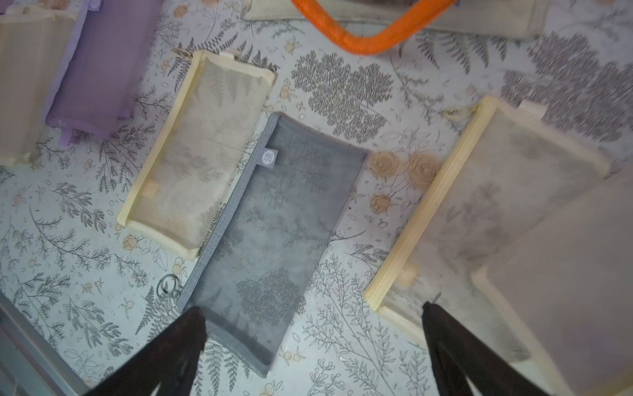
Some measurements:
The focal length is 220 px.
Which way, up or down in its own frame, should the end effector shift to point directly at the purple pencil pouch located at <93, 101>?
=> You'd move up.
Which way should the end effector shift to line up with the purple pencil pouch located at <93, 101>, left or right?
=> The answer is left.
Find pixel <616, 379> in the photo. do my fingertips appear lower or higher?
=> In the photo, the fingertips appear higher than pixel <616, 379>.
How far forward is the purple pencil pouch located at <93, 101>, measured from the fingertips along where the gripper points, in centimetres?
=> About 25.2 cm along the axis.
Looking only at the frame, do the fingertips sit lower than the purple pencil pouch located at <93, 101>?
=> Yes.
